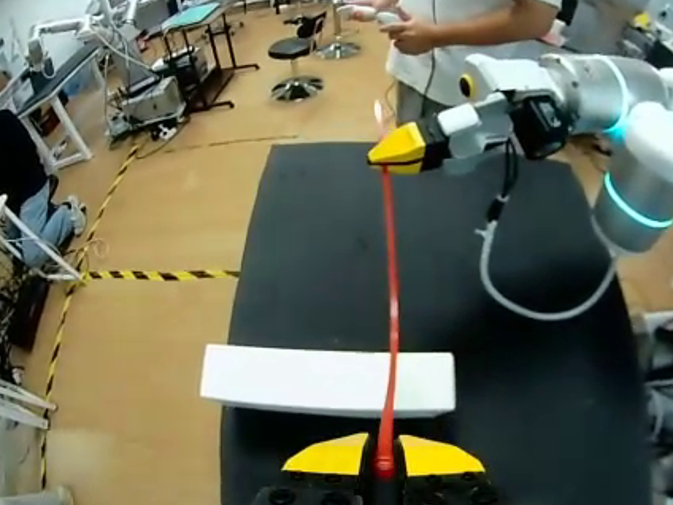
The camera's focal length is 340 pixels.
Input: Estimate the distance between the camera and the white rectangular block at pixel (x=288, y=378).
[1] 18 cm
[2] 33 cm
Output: [2] 33 cm
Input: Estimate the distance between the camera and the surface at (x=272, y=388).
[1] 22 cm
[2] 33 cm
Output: [2] 33 cm
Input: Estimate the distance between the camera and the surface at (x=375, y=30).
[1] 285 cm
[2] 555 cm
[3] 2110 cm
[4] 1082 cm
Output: [1] 285 cm
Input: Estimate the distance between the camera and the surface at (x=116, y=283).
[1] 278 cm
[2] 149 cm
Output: [2] 149 cm
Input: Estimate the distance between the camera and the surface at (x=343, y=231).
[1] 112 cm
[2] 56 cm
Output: [2] 56 cm
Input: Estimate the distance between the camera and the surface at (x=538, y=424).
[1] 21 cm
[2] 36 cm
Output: [2] 36 cm
